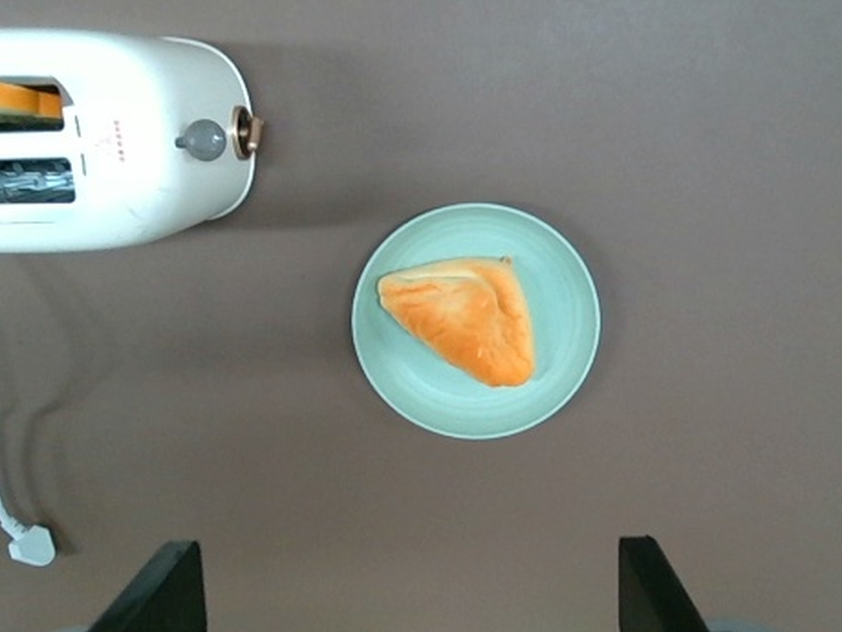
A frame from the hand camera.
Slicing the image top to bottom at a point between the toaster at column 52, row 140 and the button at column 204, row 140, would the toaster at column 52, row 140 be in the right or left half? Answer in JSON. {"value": "left"}
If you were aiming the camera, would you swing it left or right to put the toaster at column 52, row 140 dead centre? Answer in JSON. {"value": "left"}
